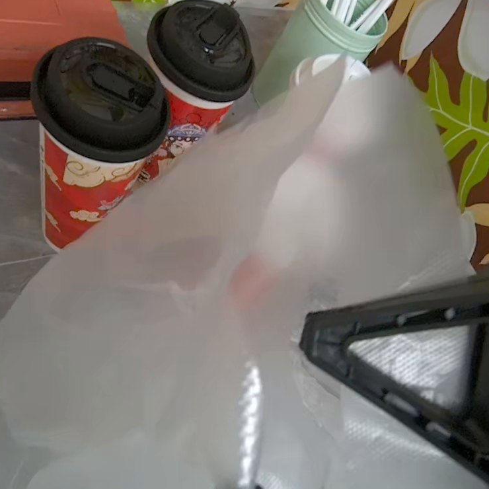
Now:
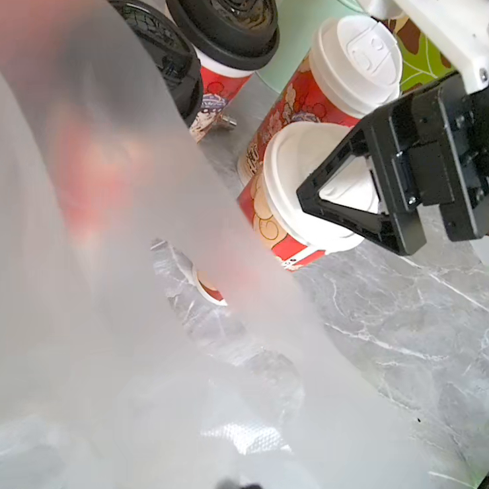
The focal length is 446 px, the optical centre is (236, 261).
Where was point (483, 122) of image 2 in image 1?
moved
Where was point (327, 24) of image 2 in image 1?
[308, 61]
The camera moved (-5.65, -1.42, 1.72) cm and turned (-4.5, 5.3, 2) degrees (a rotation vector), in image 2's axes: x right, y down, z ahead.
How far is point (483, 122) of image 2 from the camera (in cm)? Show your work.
Match in image 1: it moved, so can't triangulate
Depth ~ 20.4 cm
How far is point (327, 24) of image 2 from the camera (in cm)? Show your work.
Match in image 1: (308, 61)
Lens distortion: small, but non-square pixels can throw off triangulation
Depth ~ 37.0 cm
